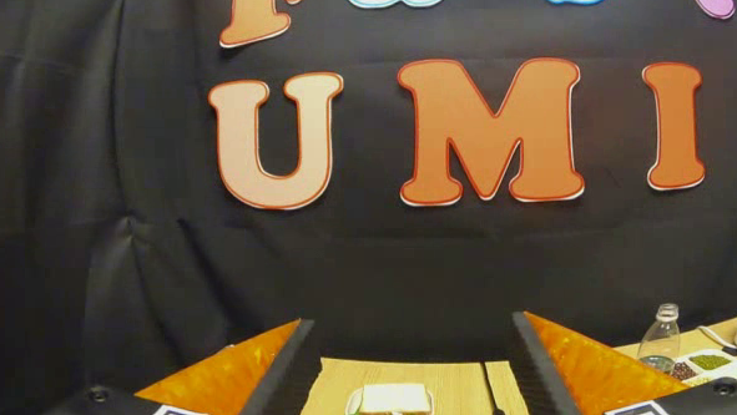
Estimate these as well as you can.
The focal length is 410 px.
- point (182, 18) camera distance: 85.4 cm
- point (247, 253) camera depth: 86.4 cm
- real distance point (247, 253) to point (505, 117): 63.3 cm
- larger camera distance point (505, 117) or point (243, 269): point (243, 269)
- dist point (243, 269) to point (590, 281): 73.1 cm
